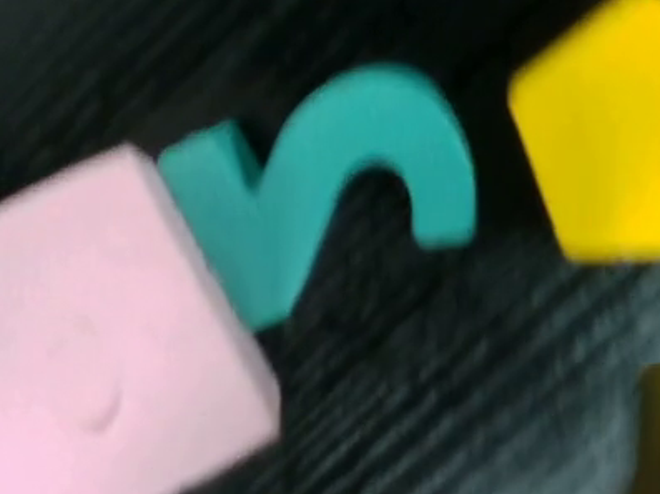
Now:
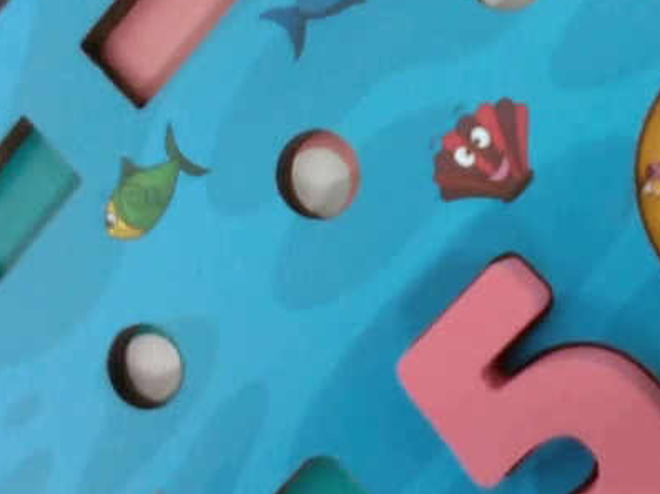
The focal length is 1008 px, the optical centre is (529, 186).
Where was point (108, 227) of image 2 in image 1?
out of view
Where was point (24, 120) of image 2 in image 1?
out of view
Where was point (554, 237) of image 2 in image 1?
out of view
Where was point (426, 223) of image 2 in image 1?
out of view
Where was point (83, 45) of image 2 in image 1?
out of view
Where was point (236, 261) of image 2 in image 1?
out of view
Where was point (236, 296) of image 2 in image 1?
out of view
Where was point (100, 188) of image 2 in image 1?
out of view
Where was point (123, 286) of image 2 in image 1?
out of view
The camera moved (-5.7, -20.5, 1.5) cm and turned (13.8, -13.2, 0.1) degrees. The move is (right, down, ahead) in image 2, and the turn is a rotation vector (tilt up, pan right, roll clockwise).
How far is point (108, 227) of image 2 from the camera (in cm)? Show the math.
Match in image 1: out of view, so can't triangulate
Depth ≈ 14.9 cm
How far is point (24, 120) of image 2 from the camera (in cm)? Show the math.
Match in image 1: out of view, so can't triangulate
Depth ≈ 15.3 cm
